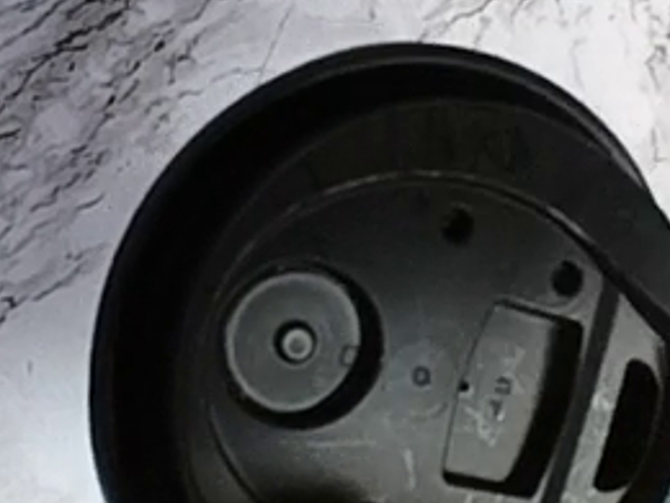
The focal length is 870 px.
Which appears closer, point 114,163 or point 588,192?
point 588,192

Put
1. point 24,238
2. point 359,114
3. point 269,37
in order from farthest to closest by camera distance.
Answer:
point 269,37
point 24,238
point 359,114

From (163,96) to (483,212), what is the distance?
0.13 m

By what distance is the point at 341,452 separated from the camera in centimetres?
10.3

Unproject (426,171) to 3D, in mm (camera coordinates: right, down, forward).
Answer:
(11, -10, 103)

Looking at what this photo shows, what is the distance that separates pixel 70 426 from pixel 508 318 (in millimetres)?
135

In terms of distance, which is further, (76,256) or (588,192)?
(76,256)

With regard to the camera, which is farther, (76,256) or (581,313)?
(76,256)

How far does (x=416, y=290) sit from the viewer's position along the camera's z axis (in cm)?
10.4

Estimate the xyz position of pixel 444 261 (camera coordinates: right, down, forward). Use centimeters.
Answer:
(1.3, 0.1, 10.5)

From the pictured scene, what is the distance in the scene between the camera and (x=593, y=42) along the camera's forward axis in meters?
0.27

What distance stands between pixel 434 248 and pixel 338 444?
0.086ft

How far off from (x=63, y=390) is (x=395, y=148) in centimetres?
13.4

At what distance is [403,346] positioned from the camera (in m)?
0.10

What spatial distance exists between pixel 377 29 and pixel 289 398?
16.1 cm

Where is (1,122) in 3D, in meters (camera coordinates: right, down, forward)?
(-0.082, -0.030, 0.202)

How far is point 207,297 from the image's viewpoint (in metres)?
0.10

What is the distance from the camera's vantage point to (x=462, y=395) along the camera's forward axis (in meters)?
0.11

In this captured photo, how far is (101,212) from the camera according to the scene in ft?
0.69

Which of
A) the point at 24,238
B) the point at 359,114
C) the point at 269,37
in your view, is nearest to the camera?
the point at 359,114

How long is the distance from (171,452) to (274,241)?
28 millimetres

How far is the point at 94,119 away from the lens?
21.1 centimetres

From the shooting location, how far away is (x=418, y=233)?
104mm
